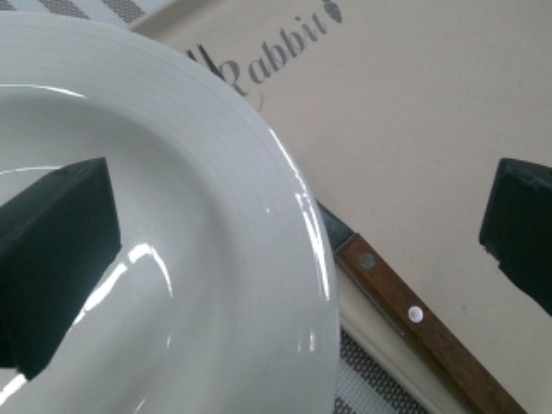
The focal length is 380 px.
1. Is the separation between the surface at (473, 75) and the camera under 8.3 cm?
No
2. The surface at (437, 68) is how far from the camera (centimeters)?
The camera is separated from the surface at (437, 68) by 20.0 cm.
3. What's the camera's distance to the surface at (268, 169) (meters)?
The surface at (268, 169) has a depth from the camera of 0.135 m.
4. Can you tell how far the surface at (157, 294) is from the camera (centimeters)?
Along the camera's viewing axis, the surface at (157, 294) is 14.0 cm out.
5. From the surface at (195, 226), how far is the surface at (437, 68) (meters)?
A straight line from the surface at (195, 226) to the surface at (437, 68) would be 0.154 m long.
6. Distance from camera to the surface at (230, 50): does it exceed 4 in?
Yes
